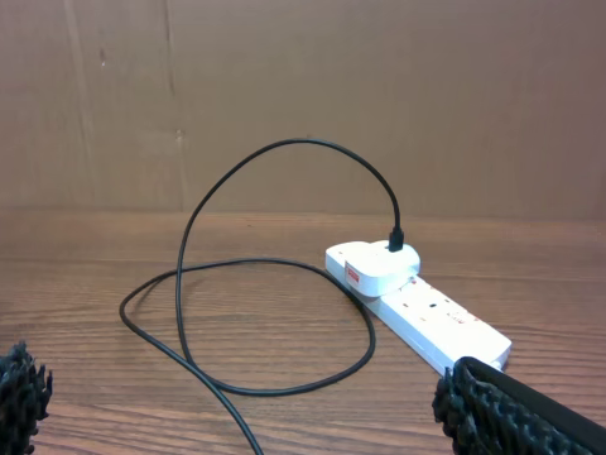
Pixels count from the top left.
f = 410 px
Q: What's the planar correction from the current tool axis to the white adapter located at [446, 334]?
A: right by 6.3in, then down by 5.9in
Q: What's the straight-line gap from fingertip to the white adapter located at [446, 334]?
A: 11.6in
